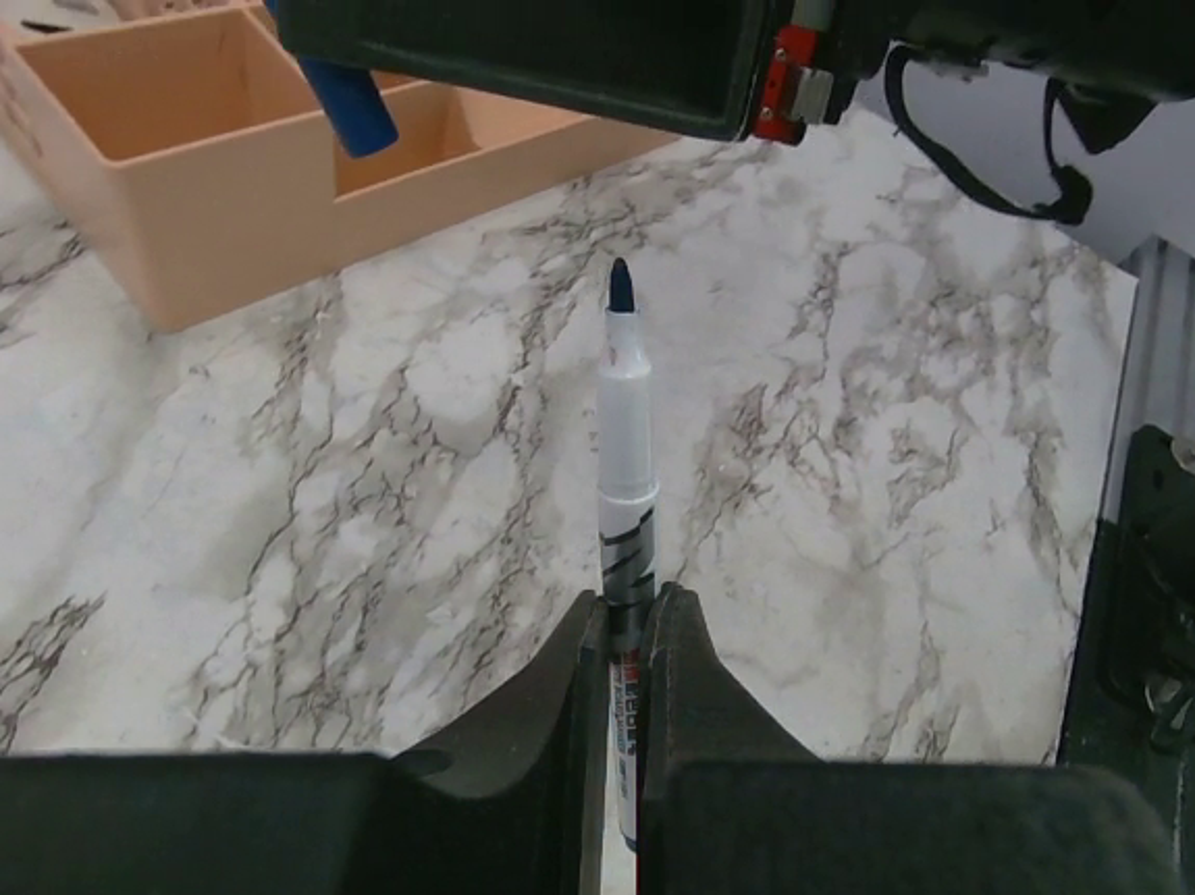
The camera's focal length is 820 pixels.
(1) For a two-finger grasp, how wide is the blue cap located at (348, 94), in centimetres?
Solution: 1.0
